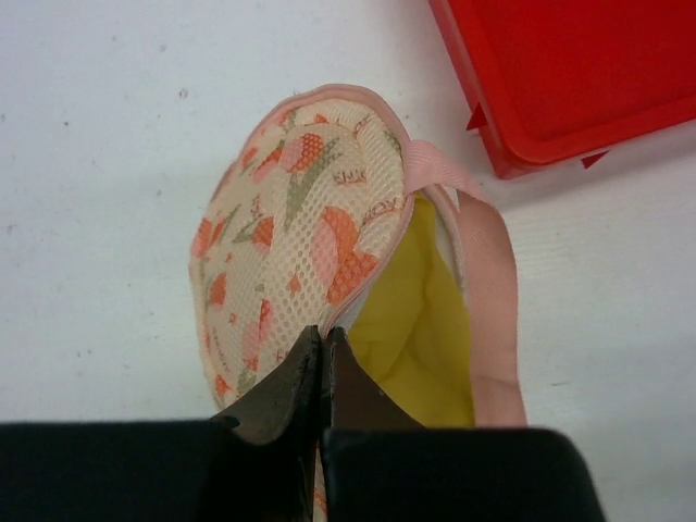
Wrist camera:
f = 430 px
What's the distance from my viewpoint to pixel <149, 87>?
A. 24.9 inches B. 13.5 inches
B. 13.5 inches

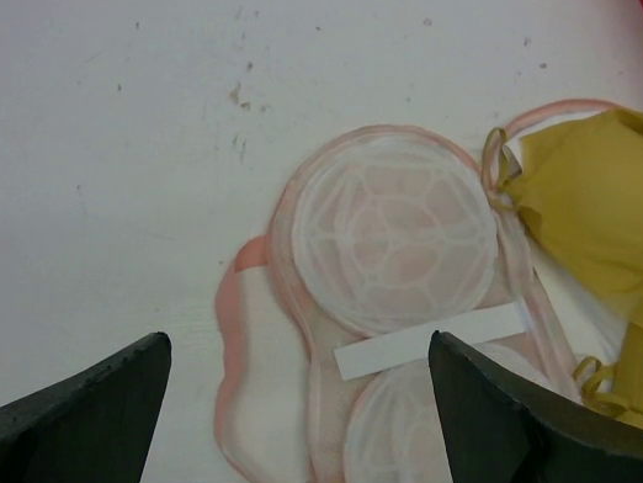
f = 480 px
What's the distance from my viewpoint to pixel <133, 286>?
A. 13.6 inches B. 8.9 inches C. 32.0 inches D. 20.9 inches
A. 13.6 inches

